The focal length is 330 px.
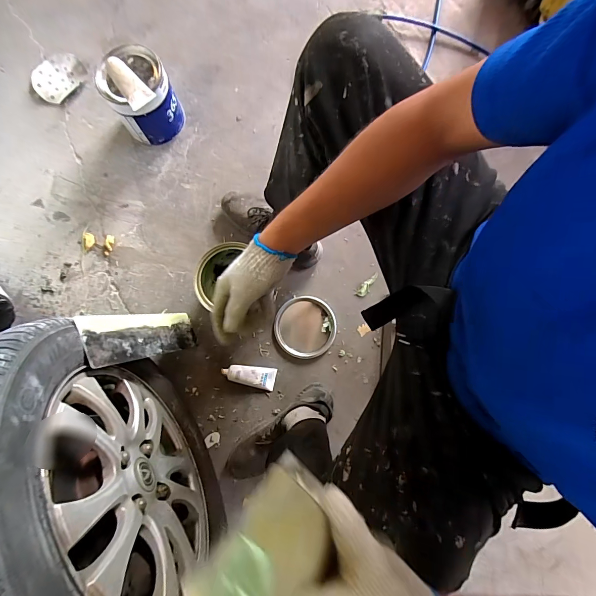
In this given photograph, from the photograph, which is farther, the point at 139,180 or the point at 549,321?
the point at 139,180

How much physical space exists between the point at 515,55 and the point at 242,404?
0.75 meters

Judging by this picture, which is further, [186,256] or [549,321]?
[186,256]

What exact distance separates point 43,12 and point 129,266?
2.782 ft

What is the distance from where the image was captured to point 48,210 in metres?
0.86

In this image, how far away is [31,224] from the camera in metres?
0.86

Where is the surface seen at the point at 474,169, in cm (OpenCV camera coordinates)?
(22.7, -16.5, 42.7)

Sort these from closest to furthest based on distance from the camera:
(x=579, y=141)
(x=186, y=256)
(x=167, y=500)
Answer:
(x=579, y=141), (x=167, y=500), (x=186, y=256)

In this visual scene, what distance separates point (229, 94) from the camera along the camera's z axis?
0.90 metres

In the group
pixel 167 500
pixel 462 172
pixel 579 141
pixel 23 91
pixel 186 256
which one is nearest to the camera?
pixel 579 141

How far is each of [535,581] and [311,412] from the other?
2.016 ft

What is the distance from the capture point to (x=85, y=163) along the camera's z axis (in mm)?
876

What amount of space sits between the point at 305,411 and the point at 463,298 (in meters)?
0.43

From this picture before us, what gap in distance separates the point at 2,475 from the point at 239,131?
840 mm

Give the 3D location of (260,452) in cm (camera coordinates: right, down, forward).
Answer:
(-8.1, 33.0, 71.2)

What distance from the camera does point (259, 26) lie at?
3.088ft

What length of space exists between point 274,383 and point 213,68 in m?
0.86

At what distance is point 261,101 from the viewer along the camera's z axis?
2.959 feet

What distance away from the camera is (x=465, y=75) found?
0.981ft

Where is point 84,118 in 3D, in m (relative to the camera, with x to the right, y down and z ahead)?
(-0.576, -0.482, 0.895)

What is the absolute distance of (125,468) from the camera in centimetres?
49.3

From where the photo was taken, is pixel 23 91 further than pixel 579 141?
Yes

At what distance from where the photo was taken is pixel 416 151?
12.95 inches
